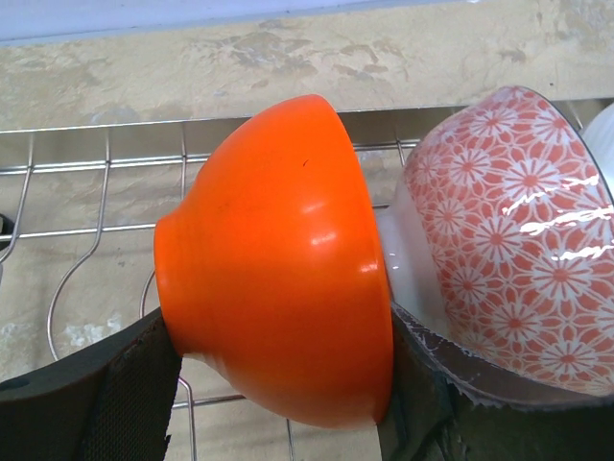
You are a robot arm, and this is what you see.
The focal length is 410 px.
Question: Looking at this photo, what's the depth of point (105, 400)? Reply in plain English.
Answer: From where the picture was taken, point (105, 400) is about 0.087 meters away.

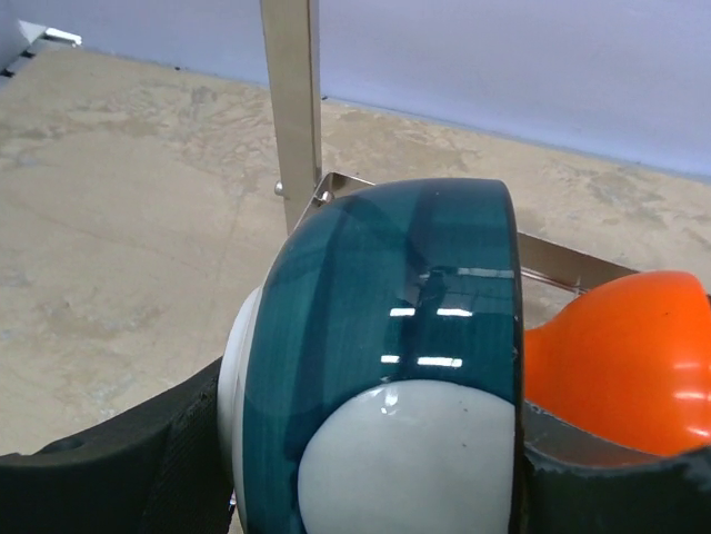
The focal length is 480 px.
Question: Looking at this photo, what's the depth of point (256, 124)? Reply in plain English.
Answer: From where the picture was taken, point (256, 124) is about 0.388 meters away.

